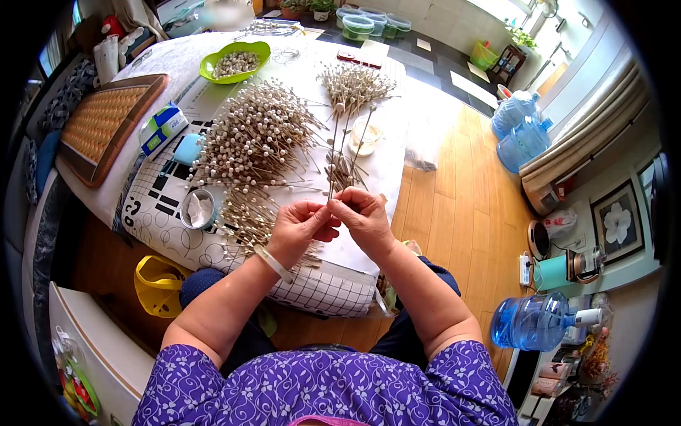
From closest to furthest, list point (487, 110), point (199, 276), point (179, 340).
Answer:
point (179, 340), point (199, 276), point (487, 110)

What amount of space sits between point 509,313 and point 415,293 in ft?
2.788

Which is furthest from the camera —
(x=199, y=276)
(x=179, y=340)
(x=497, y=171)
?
(x=497, y=171)

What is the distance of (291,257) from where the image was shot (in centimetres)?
30.0

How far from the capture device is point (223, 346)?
246mm

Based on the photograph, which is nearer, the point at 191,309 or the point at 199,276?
the point at 191,309

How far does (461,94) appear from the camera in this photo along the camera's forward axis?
4.515 feet

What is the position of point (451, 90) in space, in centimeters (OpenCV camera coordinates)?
(92.7, -96.5, 138.2)

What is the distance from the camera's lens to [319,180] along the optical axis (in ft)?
1.509

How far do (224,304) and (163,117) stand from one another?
485mm

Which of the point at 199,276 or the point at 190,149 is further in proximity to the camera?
the point at 190,149

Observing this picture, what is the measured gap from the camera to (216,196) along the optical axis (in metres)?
0.411

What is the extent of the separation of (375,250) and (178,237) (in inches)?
15.76

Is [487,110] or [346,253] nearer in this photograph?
[346,253]

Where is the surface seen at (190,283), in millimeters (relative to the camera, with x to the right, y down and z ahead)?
(-253, 128, 299)

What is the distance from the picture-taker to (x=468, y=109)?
1.271 metres

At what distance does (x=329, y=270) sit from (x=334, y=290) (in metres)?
0.040

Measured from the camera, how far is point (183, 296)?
0.290 meters

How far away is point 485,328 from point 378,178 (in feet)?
3.069

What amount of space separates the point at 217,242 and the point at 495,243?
3.962ft

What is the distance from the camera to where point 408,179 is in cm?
96.7

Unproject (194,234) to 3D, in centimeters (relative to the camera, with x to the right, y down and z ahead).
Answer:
(-29.7, 5.1, 38.2)

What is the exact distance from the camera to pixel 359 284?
40.3cm
